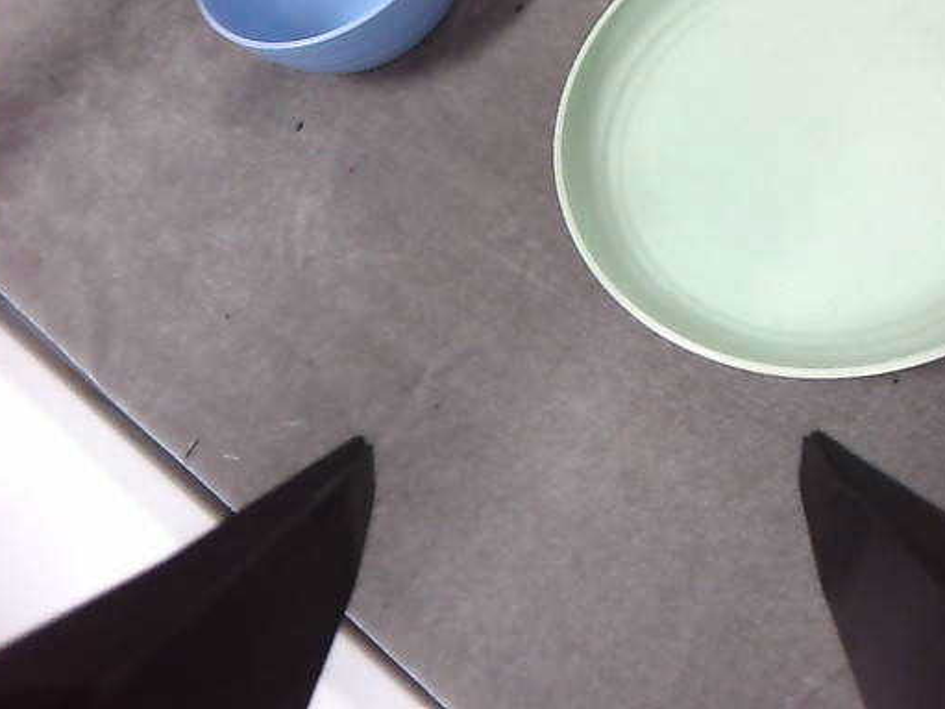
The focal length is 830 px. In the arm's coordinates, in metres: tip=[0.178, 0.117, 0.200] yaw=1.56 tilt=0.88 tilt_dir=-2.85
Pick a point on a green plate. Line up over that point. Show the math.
Green plate: at (844, 126)
Going straight down, the gripper lands at: (765, 582)
Error right in the image ≈ 0.045 m
Error up in the image ≈ 0.164 m
Image right, in the arm's axes = (cos(yaw), sin(yaw)) = (cos(1.56), sin(1.56)) = (0.011, 1.000)
Image up, in the arm's axes = (-sin(yaw), cos(yaw)) = (-1.000, 0.011)
Move = error right × image right + error up × image up = 0.045 × (0.011, 1.000) + 0.164 × (-1.000, 0.011) = (-0.164, 0.047) m
New position = tip + move = (0.178, 0.117) + (-0.164, 0.047) = (0.014, 0.164) m
Distance to move = √((-0.164)² + 0.047²) = 0.171 m
Already lined up (within 0.02 m)? 0.171 ≥ 0.02, so no
